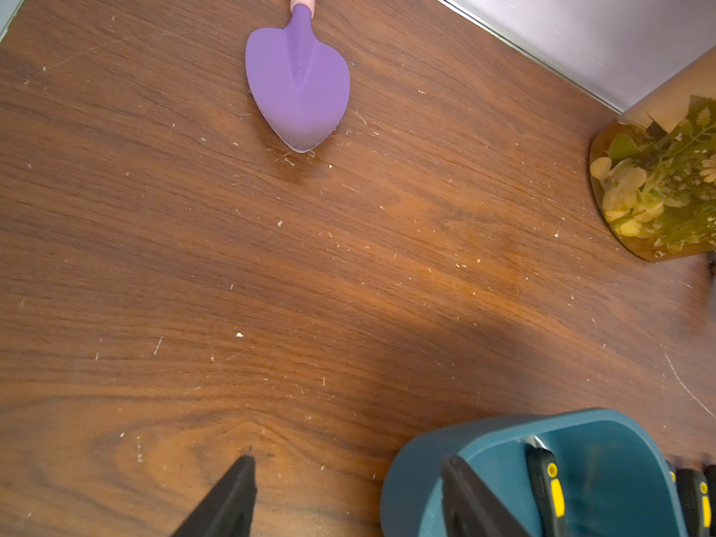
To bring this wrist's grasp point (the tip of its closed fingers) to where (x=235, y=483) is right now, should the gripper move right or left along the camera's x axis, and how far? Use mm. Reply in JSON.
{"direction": "left", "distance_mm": 28}

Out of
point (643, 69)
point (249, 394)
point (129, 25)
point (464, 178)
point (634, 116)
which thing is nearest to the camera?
point (249, 394)

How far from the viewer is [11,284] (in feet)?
0.466

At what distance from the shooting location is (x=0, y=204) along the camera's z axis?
14.9 centimetres

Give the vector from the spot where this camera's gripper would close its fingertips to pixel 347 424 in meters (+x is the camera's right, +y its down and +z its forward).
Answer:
(-0.002, 0.033, 0.088)

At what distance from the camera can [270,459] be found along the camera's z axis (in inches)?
6.29

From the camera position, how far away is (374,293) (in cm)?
20.7

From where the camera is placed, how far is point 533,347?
245mm

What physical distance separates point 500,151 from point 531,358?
6.72 inches

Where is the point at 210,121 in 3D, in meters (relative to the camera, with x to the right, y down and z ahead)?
(-0.096, -0.088, 0.198)

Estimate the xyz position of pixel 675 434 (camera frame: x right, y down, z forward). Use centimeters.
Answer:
(29.0, 14.2, 27.9)

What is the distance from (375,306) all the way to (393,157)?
0.367 feet

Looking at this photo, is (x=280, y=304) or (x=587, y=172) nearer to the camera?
(x=280, y=304)

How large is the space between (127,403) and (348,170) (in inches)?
7.43

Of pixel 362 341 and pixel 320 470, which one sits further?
pixel 362 341

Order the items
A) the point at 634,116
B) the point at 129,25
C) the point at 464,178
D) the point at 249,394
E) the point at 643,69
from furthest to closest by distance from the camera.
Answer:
the point at 643,69
the point at 634,116
the point at 464,178
the point at 129,25
the point at 249,394

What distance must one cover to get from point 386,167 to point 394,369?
141 mm

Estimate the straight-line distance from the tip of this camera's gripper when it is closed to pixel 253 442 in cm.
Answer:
9.3

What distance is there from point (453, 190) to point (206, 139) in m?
0.185

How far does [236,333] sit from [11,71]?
0.184m

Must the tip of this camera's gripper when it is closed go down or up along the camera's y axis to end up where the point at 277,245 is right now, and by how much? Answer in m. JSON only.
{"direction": "up", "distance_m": 0.070}

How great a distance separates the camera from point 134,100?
0.607 ft

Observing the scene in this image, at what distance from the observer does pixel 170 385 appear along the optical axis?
0.503 ft

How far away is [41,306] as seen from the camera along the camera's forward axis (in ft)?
0.471

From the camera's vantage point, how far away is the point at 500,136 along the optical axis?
291mm

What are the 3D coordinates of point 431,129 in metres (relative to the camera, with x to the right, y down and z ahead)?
(0.061, -0.108, 0.264)
